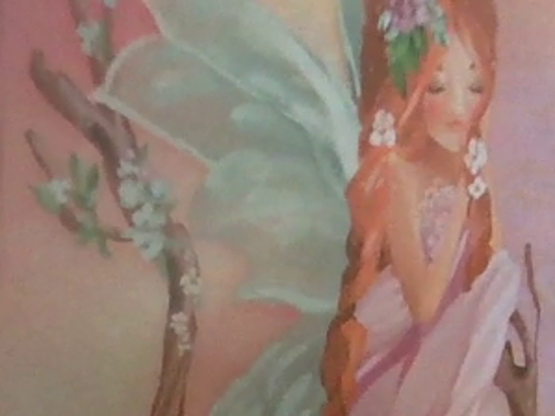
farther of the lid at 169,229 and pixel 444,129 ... Pixel 444,129
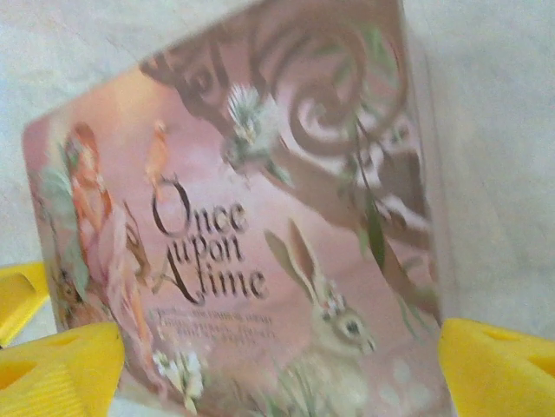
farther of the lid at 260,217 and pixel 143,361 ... Pixel 143,361
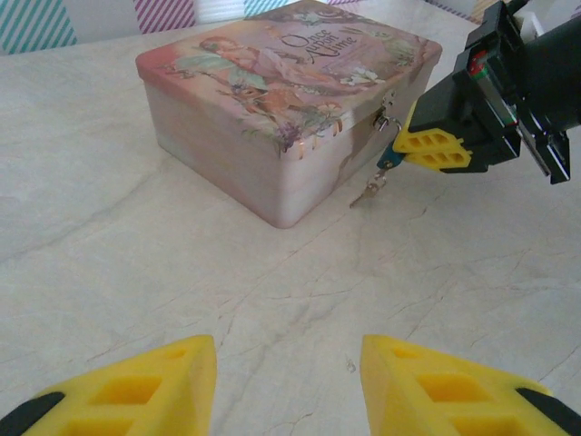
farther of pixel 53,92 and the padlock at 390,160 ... Pixel 53,92
